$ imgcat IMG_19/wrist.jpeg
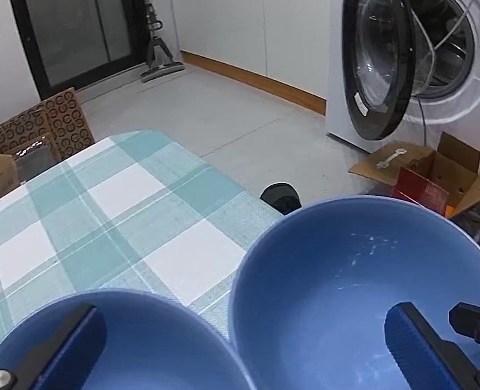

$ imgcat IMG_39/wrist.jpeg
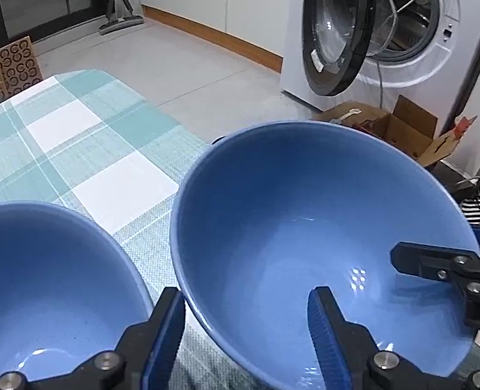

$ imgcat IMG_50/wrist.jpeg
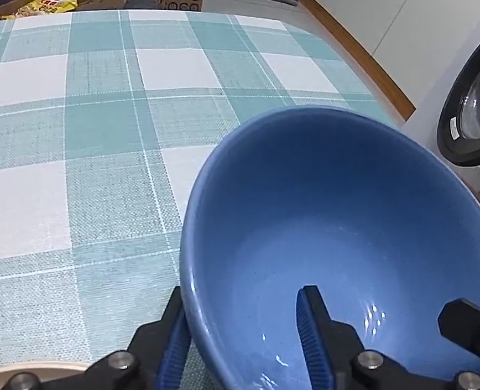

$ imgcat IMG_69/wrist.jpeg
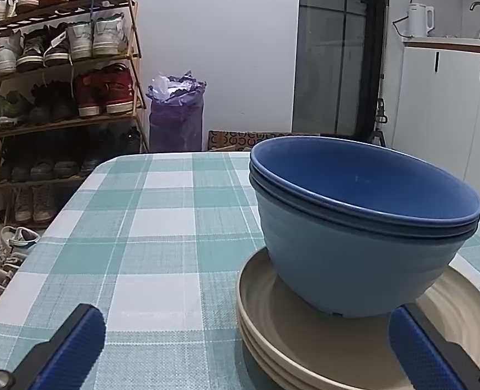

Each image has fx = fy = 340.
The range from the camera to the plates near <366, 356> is 0.19 m.
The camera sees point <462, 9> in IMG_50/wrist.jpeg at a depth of 0.92 m.
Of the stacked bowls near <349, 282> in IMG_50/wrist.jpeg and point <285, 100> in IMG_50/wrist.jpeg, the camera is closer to the stacked bowls near <349, 282> in IMG_50/wrist.jpeg.
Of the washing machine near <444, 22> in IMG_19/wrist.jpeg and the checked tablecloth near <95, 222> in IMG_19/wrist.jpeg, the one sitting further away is the washing machine.
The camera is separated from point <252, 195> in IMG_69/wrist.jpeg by 0.49 m.
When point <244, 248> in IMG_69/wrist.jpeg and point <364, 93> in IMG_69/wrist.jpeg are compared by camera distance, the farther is point <364, 93> in IMG_69/wrist.jpeg.
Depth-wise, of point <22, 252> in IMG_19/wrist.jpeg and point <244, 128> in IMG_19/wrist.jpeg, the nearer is point <22, 252> in IMG_19/wrist.jpeg.
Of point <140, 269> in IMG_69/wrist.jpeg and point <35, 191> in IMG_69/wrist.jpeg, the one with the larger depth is point <35, 191> in IMG_69/wrist.jpeg.
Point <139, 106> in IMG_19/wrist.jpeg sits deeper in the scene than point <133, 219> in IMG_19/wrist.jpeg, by 1.27 m.
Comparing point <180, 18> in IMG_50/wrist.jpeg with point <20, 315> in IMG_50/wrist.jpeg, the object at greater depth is point <180, 18> in IMG_50/wrist.jpeg.
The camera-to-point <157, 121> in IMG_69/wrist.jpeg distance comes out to 1.09 m.
